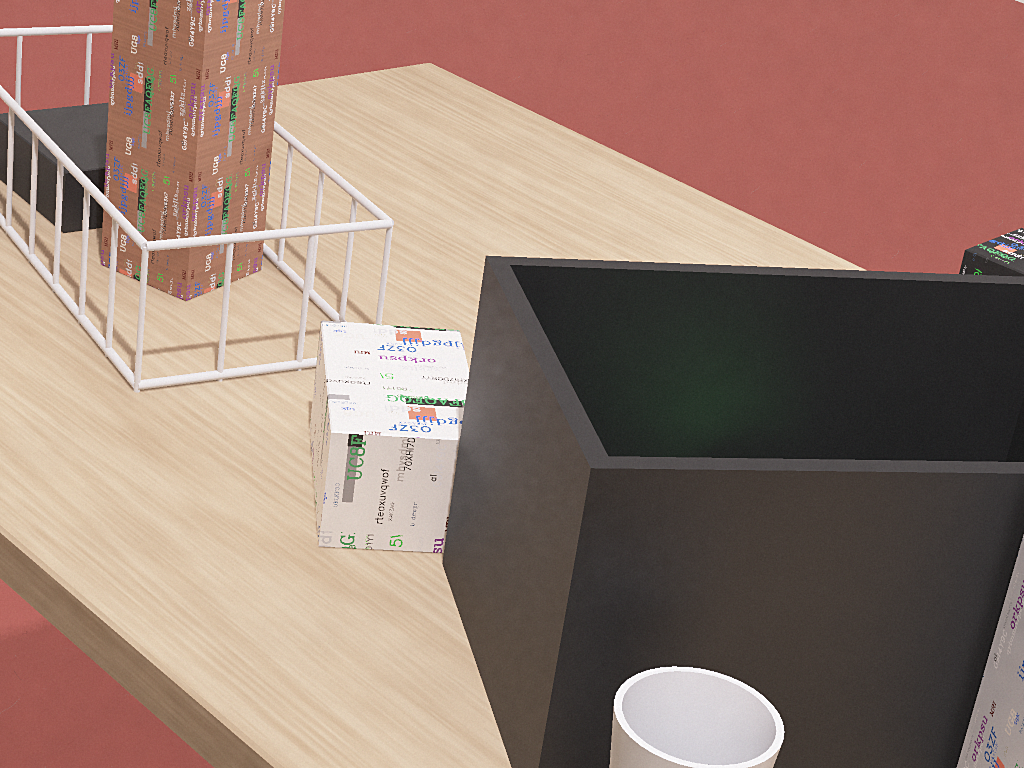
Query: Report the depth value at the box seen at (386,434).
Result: about 100.1 centimeters
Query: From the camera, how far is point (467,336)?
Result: about 127.2 centimeters
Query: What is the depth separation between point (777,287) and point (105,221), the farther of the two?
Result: about 29.4 centimeters
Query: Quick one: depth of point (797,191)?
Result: about 424.5 centimeters
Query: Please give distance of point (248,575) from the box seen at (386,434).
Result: about 9.6 centimeters
